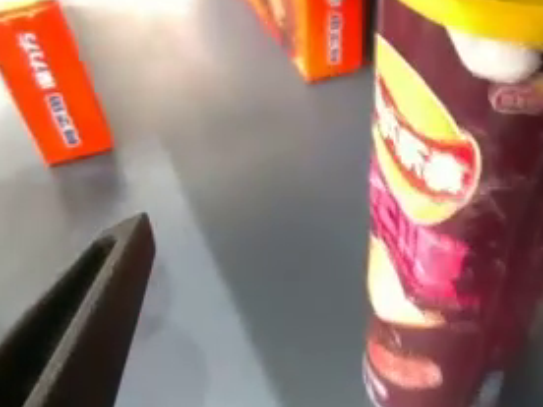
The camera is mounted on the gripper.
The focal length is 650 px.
the point at (24, 156) depth (from camera): 16.6 inches.
Distance (the point at (266, 290), the point at (156, 48)): 9.0 inches.
the point at (451, 99) distance from viewpoint: 5.9 inches.
closer to viewer the point at (461, 168) vs the point at (58, 71): The point at (461, 168).
the point at (266, 290) depth value: 13.2 inches.
the point at (433, 382) z-depth: 9.2 inches.
viewer distance to the point at (156, 48): 19.1 inches.
